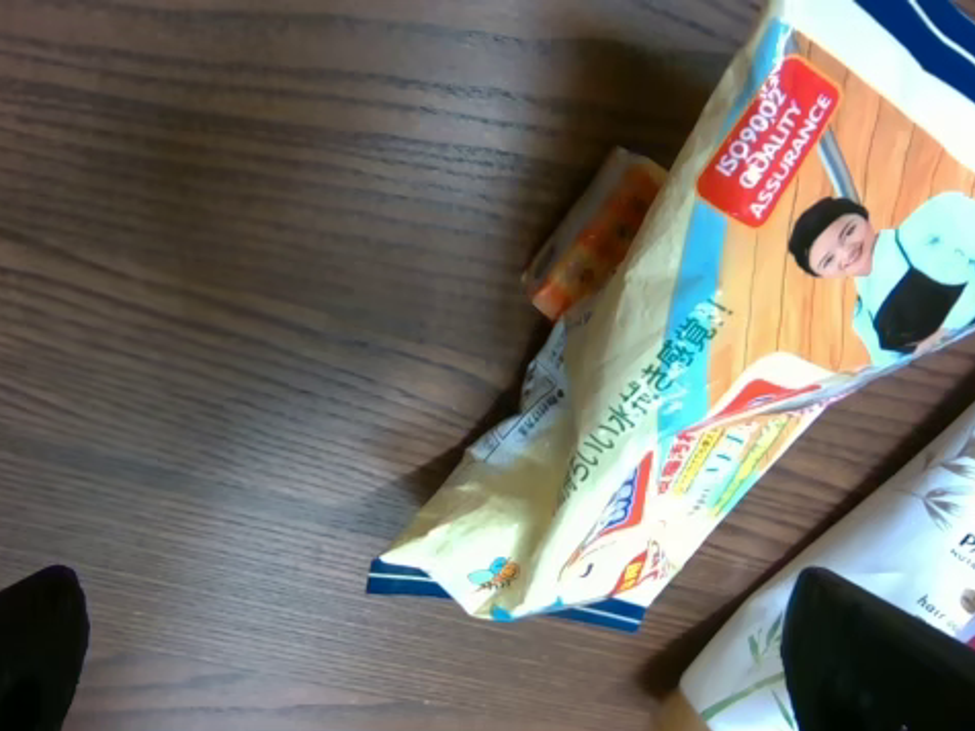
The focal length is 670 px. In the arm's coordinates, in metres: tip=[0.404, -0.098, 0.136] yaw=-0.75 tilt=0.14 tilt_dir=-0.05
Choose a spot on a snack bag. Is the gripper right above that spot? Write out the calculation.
Snack bag: at (859, 224)
Going straight down, the gripper lands at: (376, 320)
Error right in the image ≈ 0.101 m
Error up in the image ≈ 0.045 m
Image right, in the arm's axes = (cos(yaw), sin(yaw)) = (cos(-0.75), sin(-0.75)) = (0.732, -0.682)
Image up, in the arm's axes = (-sin(yaw), cos(yaw)) = (0.682, 0.732)
Move = error right × image right + error up × image up = 0.101 × (0.732, -0.682) + 0.045 × (0.682, 0.732) = (0.105, -0.036) m
Goal = tip + move = (0.404, -0.098) + (0.105, -0.036) = (0.509, -0.134) m
Distance to move = √(0.105² + (-0.036)²) = 0.111 m
Lined up (within 0.02 m)? 0.111 ≥ 0.02, so no
